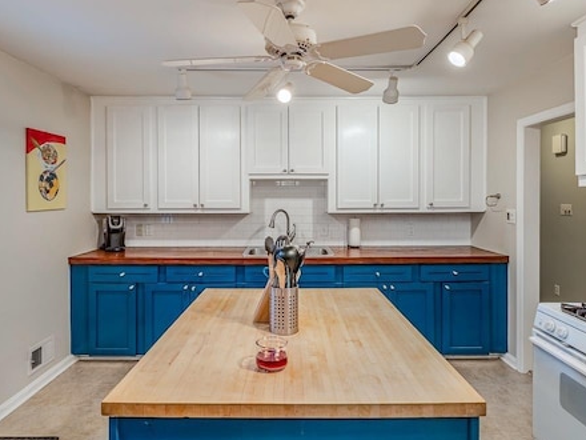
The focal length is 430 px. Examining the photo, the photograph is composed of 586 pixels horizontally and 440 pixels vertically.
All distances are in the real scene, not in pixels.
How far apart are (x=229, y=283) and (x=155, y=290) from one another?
2.08 feet

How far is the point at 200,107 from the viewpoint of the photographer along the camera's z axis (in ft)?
12.9

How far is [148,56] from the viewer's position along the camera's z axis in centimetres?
285

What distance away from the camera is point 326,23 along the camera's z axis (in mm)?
2338

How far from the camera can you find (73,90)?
361 cm

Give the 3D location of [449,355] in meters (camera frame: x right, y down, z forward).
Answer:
(1.34, 1.16, 3.70)

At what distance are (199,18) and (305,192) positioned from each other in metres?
2.25

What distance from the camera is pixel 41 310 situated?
10.4ft

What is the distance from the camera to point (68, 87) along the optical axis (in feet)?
11.6

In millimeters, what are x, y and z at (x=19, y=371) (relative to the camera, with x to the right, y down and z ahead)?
(-1882, 1038, 2910)

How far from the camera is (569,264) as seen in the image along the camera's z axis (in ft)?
14.6

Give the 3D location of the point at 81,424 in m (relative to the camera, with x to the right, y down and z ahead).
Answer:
(-1.32, 1.27, 2.65)

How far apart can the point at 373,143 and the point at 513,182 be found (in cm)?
121

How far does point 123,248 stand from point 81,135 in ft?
3.55

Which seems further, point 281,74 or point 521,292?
point 521,292

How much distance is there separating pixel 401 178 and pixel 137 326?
267 cm

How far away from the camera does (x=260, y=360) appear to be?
1.33 meters

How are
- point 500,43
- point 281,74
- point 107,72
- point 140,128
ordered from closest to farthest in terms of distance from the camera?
point 281,74, point 500,43, point 107,72, point 140,128

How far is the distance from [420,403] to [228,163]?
10.3ft

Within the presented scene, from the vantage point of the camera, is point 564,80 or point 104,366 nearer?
point 564,80

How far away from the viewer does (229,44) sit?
2616mm

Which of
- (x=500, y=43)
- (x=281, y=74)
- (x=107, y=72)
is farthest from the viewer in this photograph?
(x=107, y=72)

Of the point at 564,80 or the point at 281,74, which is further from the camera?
the point at 564,80
